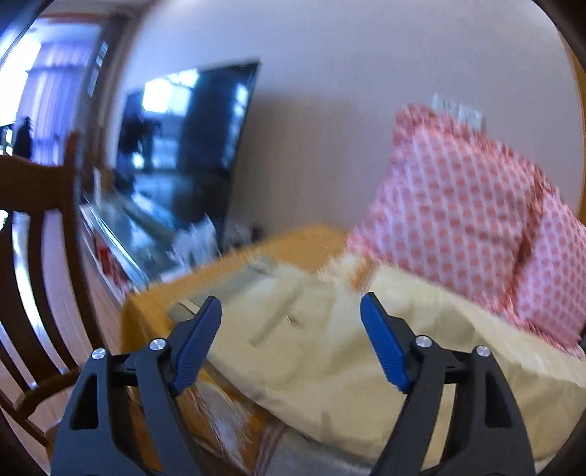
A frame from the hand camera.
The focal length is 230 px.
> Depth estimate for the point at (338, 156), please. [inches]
Roughly 26.2 in
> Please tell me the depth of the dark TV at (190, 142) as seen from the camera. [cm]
Roughly 75.0 cm
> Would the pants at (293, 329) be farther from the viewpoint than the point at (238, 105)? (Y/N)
N
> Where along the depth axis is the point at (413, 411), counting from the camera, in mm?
Roughly 39 mm
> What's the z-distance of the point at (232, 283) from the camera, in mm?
Roughly 280 mm
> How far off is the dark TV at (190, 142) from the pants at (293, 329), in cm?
Roughly 80.9 cm
